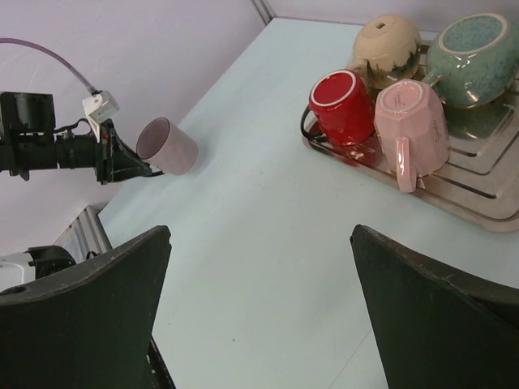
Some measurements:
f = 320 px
Prompt: right or left: where does the tray at 474,186 have to go to get to the red mug at 341,104?
Response: left

Prompt: Tell me if the pink mug at 409,117 is on the right or left side of the gripper as shown in the photo.
Response: right

Prompt: If the fingertips moved straight toward the pink handle and could travel 70 centimeters, would they reach it?
Response: yes

